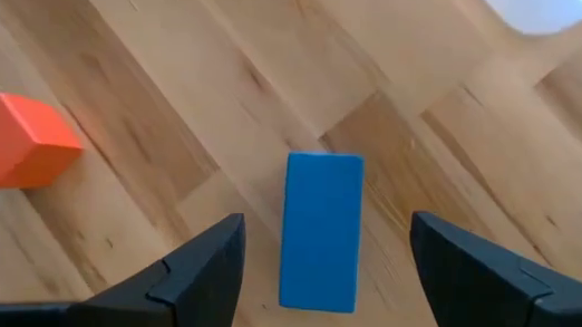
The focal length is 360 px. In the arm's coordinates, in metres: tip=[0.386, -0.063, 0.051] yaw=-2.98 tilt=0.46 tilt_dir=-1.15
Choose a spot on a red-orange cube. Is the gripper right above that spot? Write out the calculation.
Red-orange cube: at (19, 143)
Going straight down, the gripper lands at: (334, 220)
Gap right in the image ~ -0.134 m
Gap up in the image ~ 0.032 m
Image right, in the arm's axes = (cos(yaw), sin(yaw)) = (cos(-2.98), sin(-2.98)) = (-0.987, -0.161)
Image up, in the arm's axes = (-sin(yaw), cos(yaw)) = (0.161, -0.987)
Move = gap right * image right + gap up * image up = -0.134 * (-0.987, -0.161) + 0.032 * (0.161, -0.987) = (0.137, -0.010) m
Goal = tip + move = (0.386, -0.063) + (0.137, -0.010) = (0.523, -0.073) m
Distance to move = sqrt(0.137**2 + (-0.010)**2) = 0.137 m
Lined up (within 0.02 m)? 0.137 >= 0.02, so no
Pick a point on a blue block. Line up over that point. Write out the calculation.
Blue block: at (325, 175)
Going straight down, the gripper lands at: (334, 220)
Gap right in the image ~ -0.004 m
Gap up in the image ~ 0.018 m
Image right, in the arm's axes = (cos(yaw), sin(yaw)) = (cos(-2.98), sin(-2.98)) = (-0.987, -0.161)
Image up, in the arm's axes = (-sin(yaw), cos(yaw)) = (0.161, -0.987)
Move = gap right * image right + gap up * image up = -0.004 * (-0.987, -0.161) + 0.018 * (0.161, -0.987) = (0.007, -0.017) m
Goal = tip + move = (0.386, -0.063) + (0.007, -0.017) = (0.393, -0.080) m
Distance to move = sqrt(0.007**2 + (-0.017)**2) = 0.018 m
Lined up to begin with (within 0.02 m)? 0.018 < 0.02, so yes
